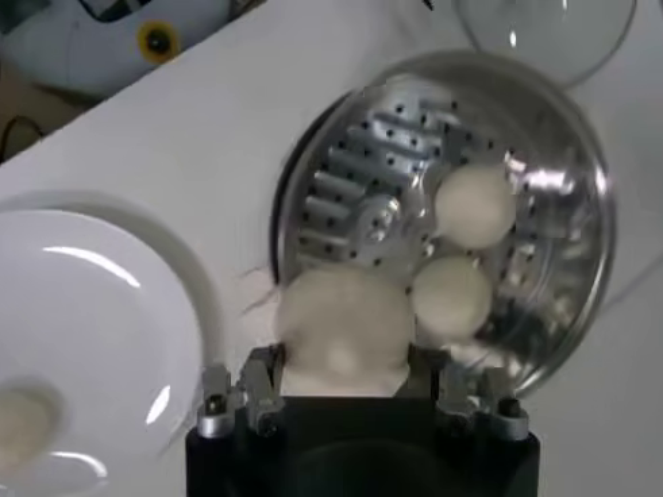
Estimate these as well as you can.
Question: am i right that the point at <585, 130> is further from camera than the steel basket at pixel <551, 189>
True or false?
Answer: False.

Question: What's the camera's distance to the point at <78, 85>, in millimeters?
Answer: Depth: 903 mm.

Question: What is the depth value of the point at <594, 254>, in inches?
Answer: Estimated at 15.8 in.

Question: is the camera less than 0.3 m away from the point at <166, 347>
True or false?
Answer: False.

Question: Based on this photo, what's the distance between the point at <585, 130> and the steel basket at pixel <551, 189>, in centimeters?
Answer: That's roughly 7.8 cm.

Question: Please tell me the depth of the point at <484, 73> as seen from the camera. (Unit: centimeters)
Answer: Looks like 36.4 cm.

